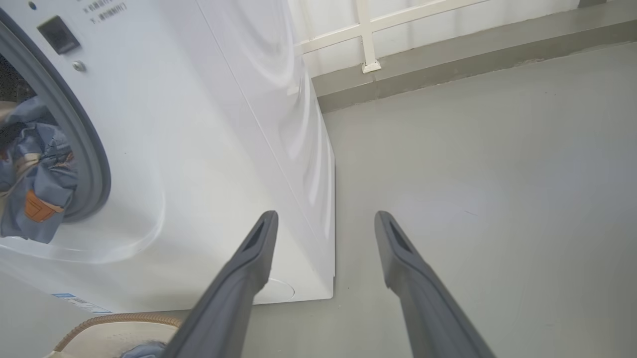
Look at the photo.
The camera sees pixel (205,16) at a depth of 17.2 centimeters.
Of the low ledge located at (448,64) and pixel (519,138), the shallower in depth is pixel (519,138).
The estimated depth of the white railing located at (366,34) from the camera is 84.0 centimeters.
